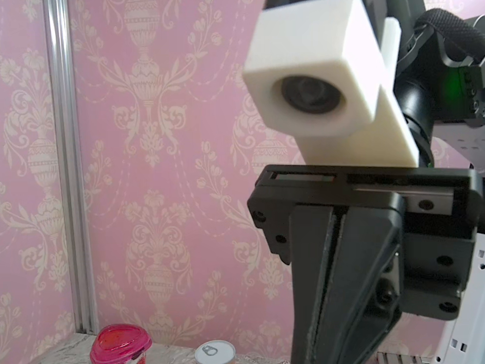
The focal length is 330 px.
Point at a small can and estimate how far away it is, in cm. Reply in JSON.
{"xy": [215, 356], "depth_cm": 61.6}
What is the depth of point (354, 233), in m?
0.13
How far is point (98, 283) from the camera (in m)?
0.85
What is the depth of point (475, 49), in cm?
20.9
